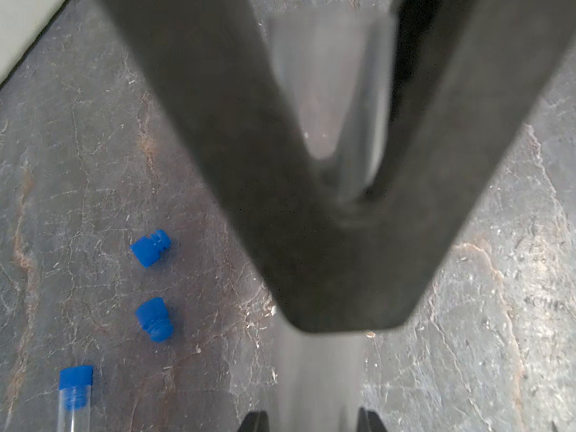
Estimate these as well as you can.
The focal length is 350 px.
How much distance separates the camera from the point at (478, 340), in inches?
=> around 6.7in
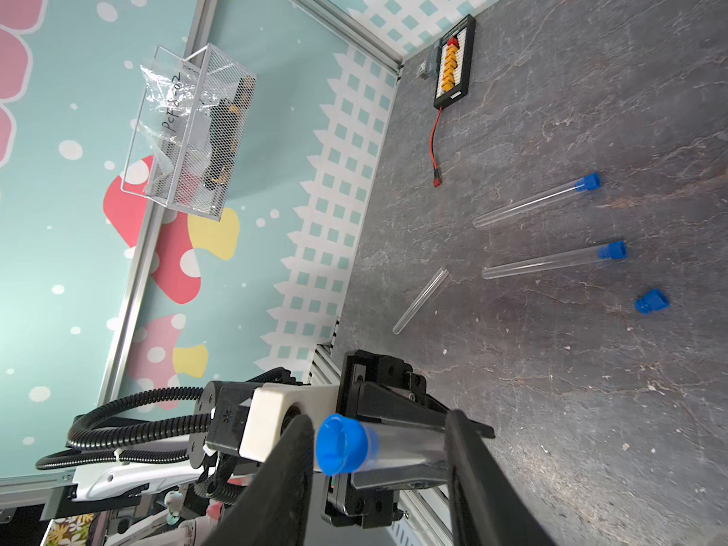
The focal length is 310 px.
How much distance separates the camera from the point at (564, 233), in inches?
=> around 13.6in
